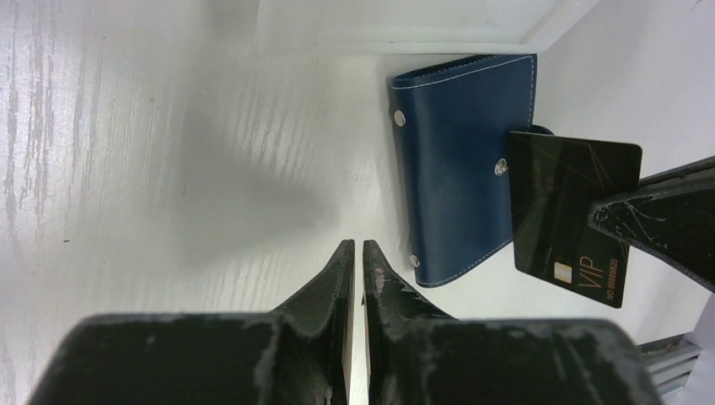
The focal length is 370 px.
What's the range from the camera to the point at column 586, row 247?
It's 16.5 centimetres away.
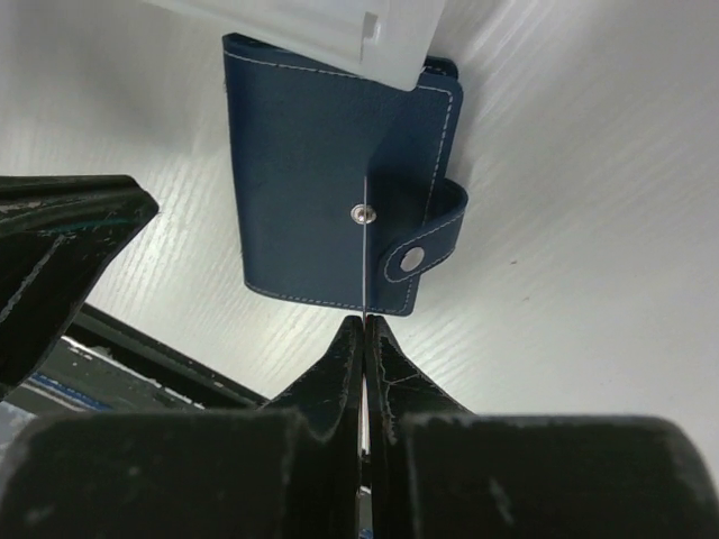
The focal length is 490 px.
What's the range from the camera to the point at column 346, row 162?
It's 16.4 centimetres away.
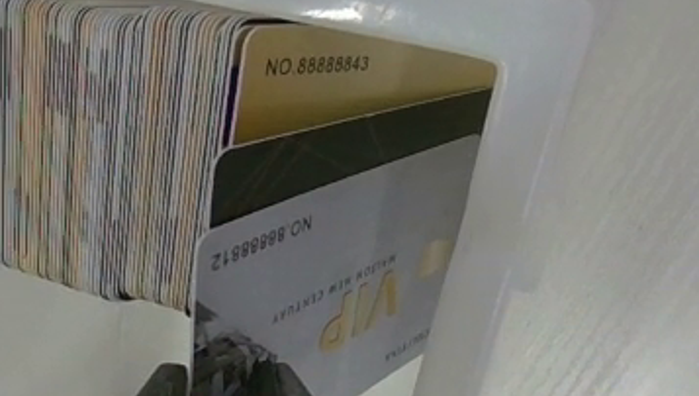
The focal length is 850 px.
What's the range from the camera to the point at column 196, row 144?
It's 12.2 centimetres away.
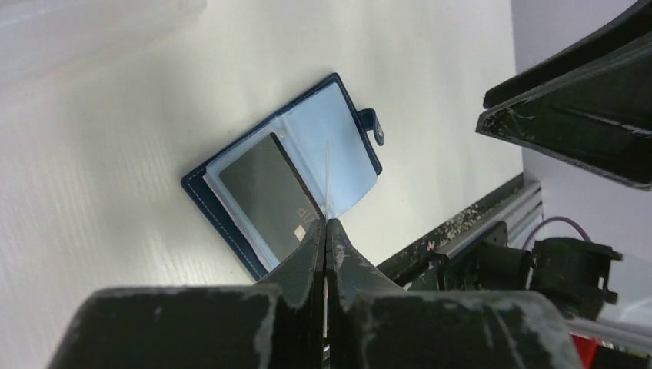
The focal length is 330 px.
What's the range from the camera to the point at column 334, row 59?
It's 29.1 centimetres away.
